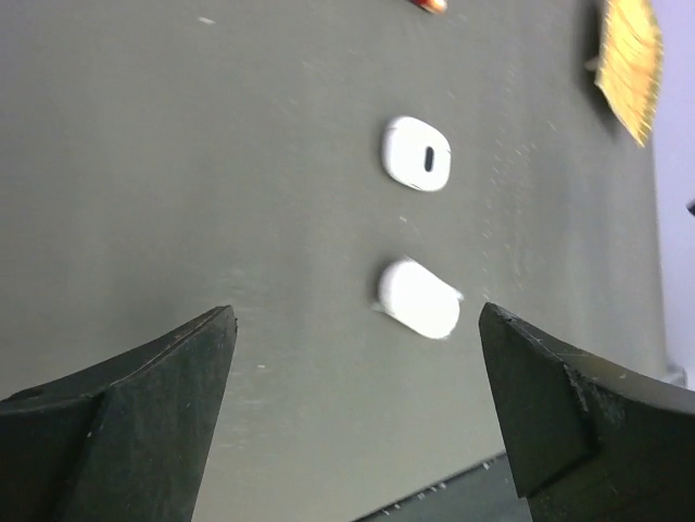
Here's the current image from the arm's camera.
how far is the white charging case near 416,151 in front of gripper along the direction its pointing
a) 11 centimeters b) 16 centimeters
b
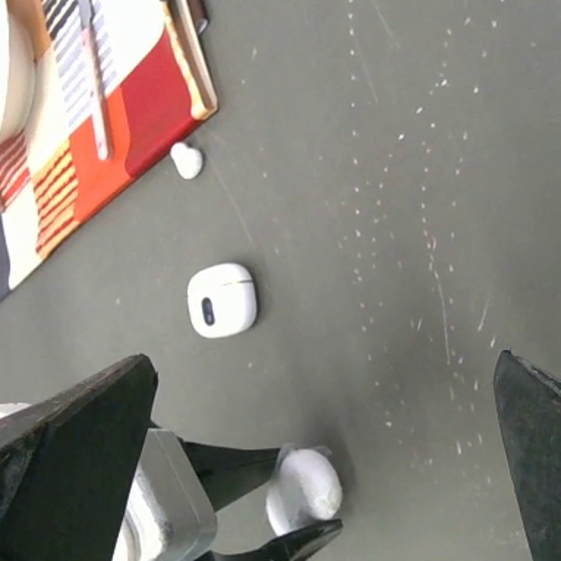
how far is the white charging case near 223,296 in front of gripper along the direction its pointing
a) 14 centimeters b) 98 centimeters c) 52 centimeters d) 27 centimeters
a
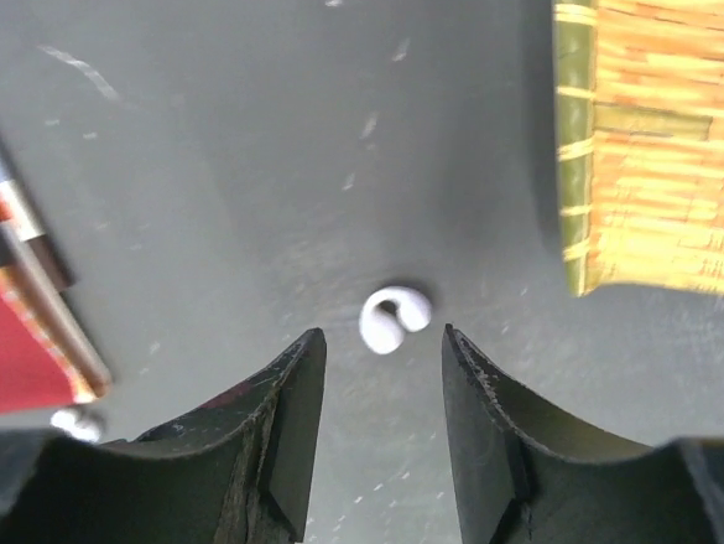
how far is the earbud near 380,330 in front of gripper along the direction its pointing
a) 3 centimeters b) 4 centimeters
a
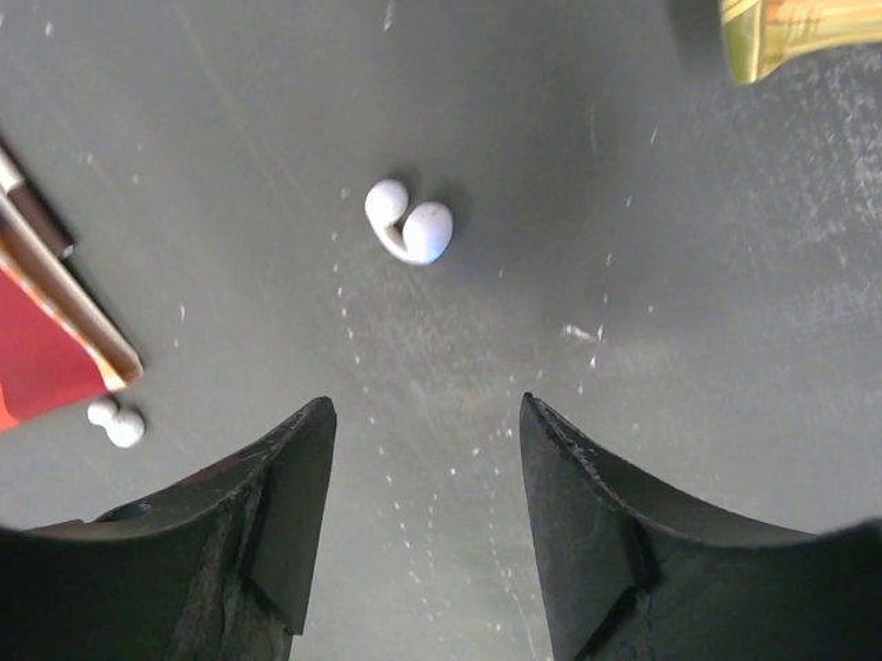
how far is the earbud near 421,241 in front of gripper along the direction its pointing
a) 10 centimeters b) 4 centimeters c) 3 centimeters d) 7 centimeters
b
